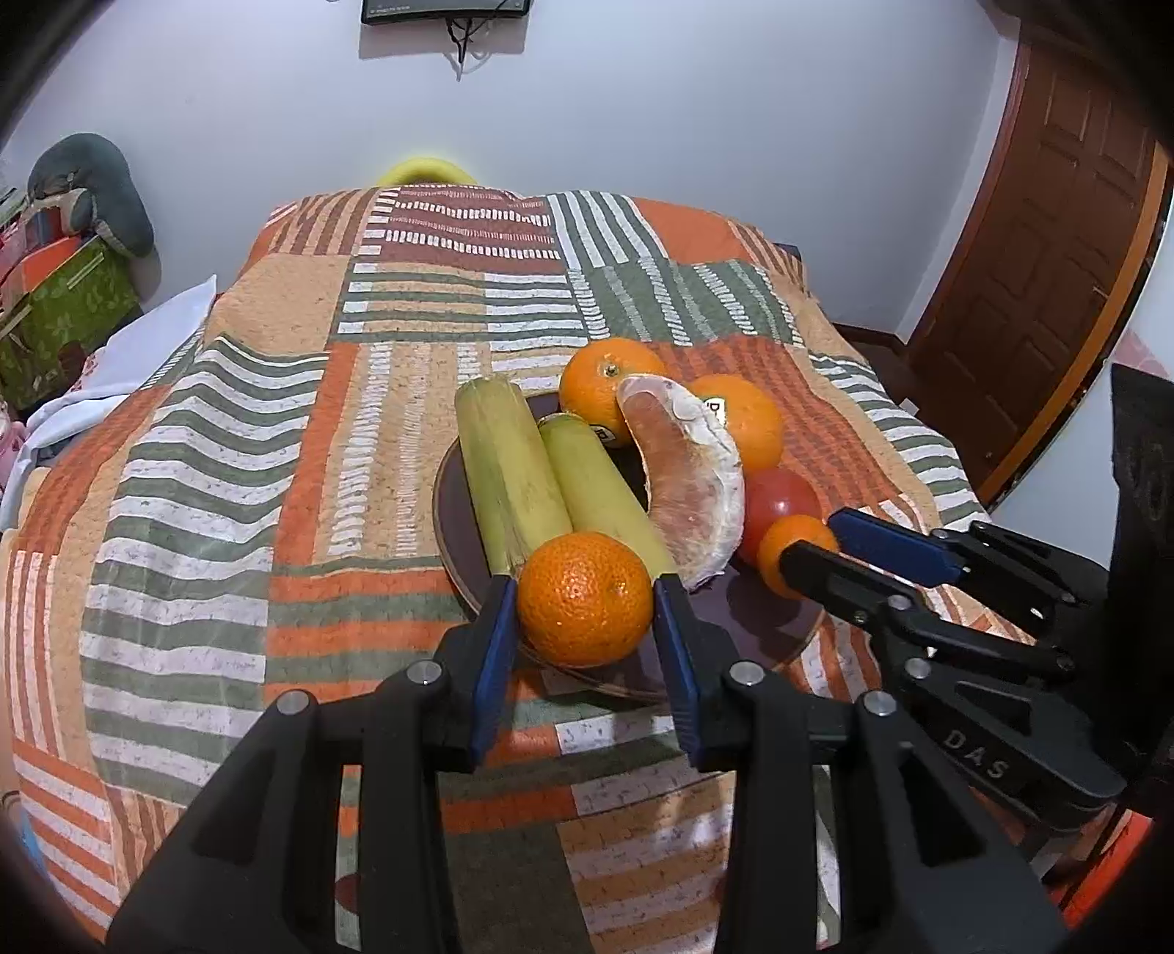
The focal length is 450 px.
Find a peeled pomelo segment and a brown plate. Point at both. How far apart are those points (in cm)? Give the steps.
Peeled pomelo segment: pixel (690, 455), depth ≈ 19.5 cm
Brown plate: pixel (768, 627), depth ≈ 17.7 cm
Difference across the image ≈ 8.2 cm
Depth difference = 19.5 − 17.7 = 1.8 cm
Distance = √(difference across the image² + depth difference²) = √(8.2² + 1.8²) = 8.4 cm
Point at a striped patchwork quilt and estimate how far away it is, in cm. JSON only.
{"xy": [234, 541], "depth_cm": 16.4}
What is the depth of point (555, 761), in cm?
14.0
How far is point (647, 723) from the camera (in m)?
0.16
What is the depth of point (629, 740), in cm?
14.9
